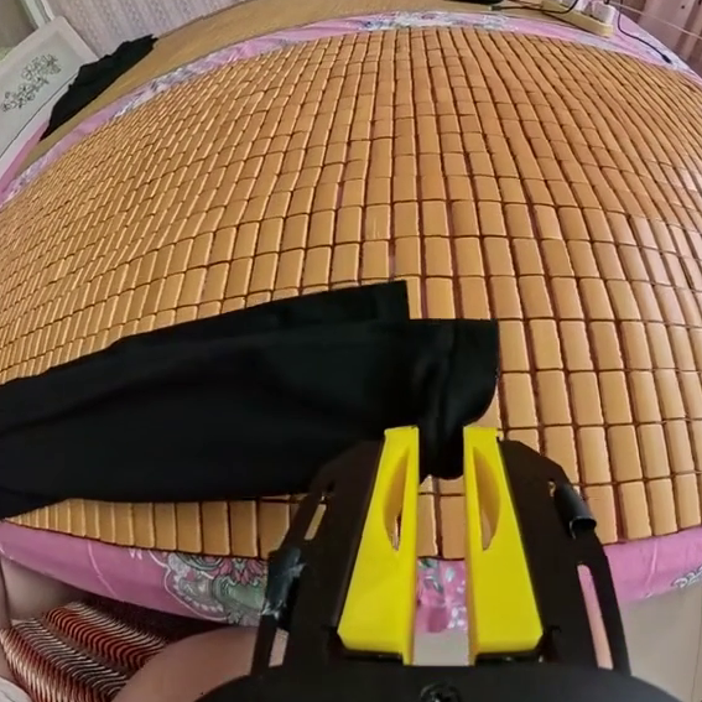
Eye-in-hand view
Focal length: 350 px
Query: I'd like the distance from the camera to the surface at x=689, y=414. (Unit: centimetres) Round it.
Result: 18 centimetres.
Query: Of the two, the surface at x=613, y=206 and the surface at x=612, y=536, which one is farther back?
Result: The surface at x=613, y=206.
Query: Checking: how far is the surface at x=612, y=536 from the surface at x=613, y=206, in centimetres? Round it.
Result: 31 centimetres.
